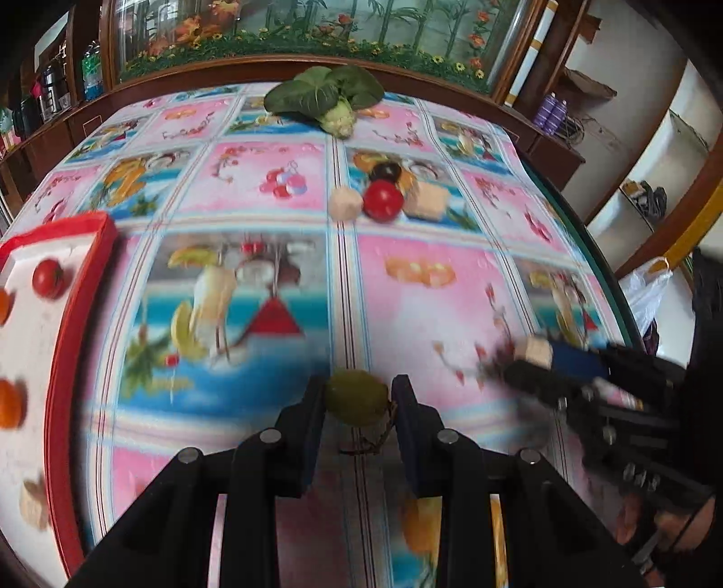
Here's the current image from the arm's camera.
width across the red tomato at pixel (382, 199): 2.8 cm
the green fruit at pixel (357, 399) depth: 10.6 cm
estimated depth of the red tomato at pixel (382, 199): 18.5 cm
